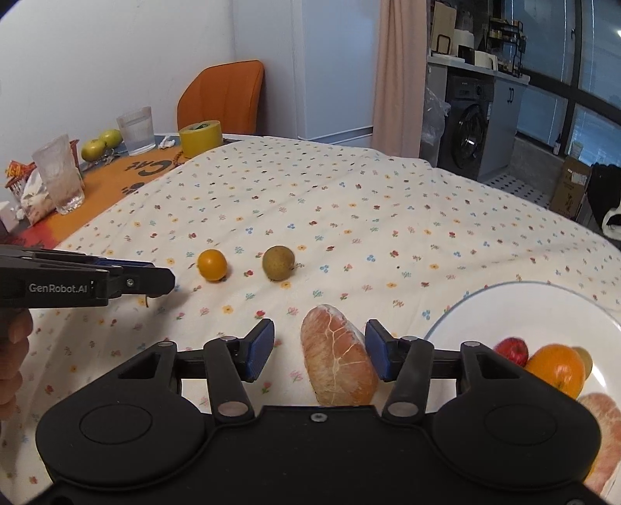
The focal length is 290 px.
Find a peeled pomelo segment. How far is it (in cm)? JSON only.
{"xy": [341, 374], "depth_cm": 11.5}
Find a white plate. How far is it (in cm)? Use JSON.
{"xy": [540, 312], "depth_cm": 15.5}
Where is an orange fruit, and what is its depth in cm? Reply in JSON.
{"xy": [212, 265], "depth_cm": 21.8}
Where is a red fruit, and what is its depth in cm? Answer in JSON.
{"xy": [512, 348], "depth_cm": 14.2}
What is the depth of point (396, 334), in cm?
18.2
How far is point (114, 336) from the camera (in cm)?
17.9
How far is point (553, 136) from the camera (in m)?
1.699
